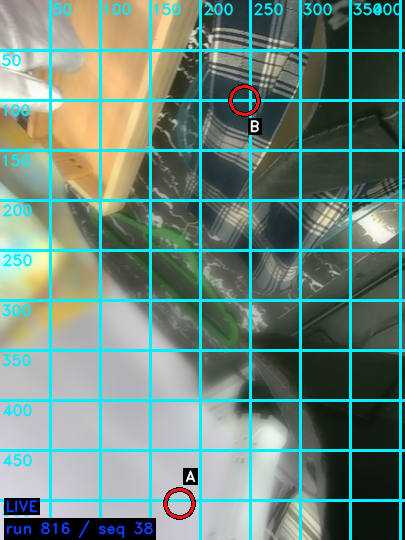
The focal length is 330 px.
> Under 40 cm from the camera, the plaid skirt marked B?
Yes
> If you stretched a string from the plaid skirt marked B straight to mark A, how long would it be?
Best guess: 72.8 cm.
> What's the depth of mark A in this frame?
About 65.7 cm from the camera.
